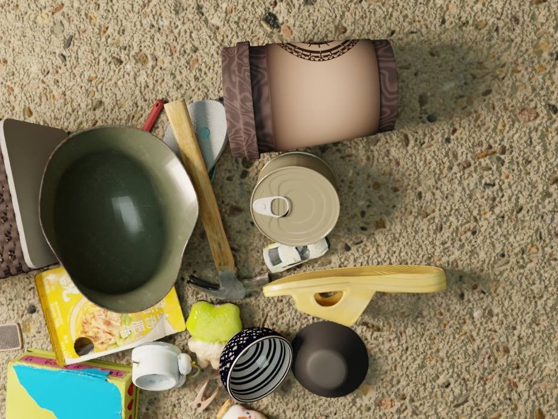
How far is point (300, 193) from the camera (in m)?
0.794
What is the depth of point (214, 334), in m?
0.890
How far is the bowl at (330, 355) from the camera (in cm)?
86.2
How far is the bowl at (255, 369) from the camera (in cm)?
87.4
